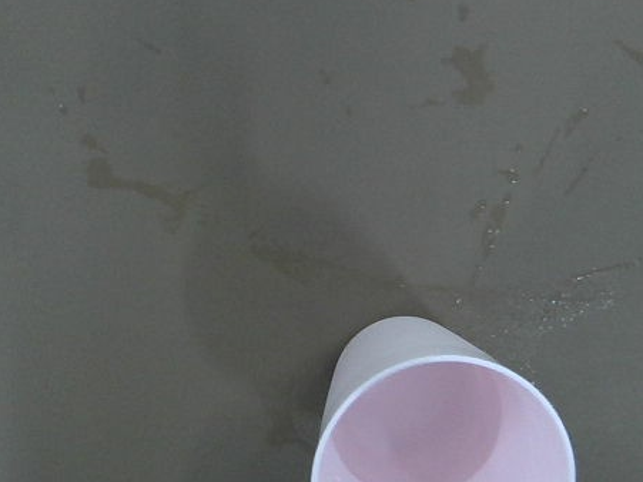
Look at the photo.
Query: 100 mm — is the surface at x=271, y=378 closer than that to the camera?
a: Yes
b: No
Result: b
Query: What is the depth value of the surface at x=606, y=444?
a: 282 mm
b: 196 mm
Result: a
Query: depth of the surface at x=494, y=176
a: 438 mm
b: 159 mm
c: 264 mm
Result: c
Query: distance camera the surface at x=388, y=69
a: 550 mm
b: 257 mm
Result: b
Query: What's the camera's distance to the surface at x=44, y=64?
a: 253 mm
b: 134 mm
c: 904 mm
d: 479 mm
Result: a
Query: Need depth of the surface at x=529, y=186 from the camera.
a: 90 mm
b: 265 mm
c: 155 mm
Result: b
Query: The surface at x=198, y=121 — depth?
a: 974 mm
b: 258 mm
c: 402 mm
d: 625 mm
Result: b
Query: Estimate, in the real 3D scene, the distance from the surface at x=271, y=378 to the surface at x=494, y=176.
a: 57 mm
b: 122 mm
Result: b
